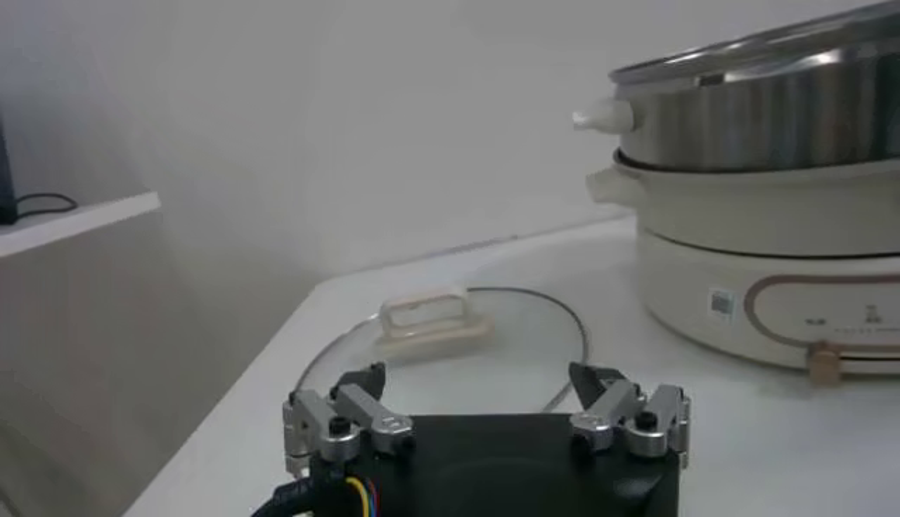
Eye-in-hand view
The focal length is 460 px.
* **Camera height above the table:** 23.7 cm
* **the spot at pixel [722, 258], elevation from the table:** 8.8 cm
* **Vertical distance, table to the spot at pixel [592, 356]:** 0.0 cm
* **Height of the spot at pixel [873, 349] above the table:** 3.3 cm
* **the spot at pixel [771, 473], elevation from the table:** 0.0 cm
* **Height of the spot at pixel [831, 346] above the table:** 3.5 cm
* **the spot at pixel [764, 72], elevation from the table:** 20.7 cm
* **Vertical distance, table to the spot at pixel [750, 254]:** 9.3 cm
